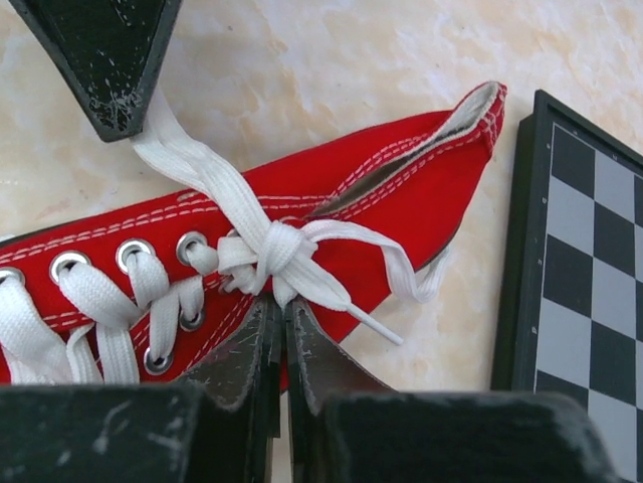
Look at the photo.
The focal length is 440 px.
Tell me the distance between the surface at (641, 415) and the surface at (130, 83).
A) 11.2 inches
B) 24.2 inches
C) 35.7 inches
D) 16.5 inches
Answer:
A
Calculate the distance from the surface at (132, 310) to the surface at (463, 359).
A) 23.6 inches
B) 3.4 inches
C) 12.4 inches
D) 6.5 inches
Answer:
D
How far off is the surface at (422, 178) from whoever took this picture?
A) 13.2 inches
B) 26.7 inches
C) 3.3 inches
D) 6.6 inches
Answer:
D
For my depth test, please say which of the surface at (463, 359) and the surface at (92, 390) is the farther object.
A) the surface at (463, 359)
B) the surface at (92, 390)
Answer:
A
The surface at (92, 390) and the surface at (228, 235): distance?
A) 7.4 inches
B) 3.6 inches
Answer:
B
